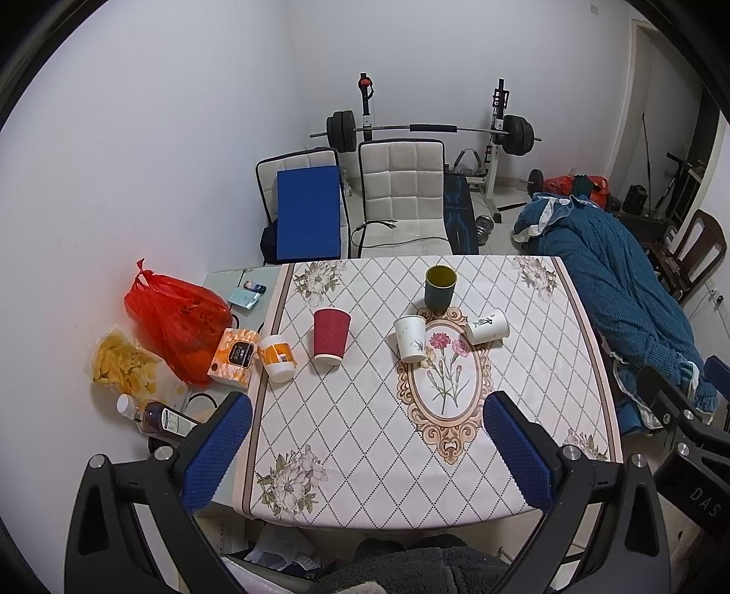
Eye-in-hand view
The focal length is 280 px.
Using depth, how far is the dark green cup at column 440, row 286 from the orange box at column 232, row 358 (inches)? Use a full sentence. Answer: Taking depth into account, the dark green cup at column 440, row 286 and the orange box at column 232, row 358 are 21 inches apart.
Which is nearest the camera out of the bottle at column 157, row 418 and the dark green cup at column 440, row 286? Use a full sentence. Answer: In this photo, of the bottle at column 157, row 418 and the dark green cup at column 440, row 286, the one closer to the camera is the bottle.
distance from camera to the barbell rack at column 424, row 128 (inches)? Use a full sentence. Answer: The estimated depth of the barbell rack at column 424, row 128 from the camera is 67 inches.
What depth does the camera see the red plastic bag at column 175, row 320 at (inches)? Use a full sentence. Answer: The camera is separated from the red plastic bag at column 175, row 320 by 22 inches.
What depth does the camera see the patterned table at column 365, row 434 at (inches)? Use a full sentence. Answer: The distance from the camera to the patterned table at column 365, row 434 is 22 inches.
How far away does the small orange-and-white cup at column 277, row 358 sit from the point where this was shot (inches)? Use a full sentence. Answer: In camera coordinates, the small orange-and-white cup at column 277, row 358 has a depth of 24 inches.
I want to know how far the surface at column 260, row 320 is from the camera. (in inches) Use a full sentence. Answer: Measured from the camera, the surface at column 260, row 320 is 30 inches away.
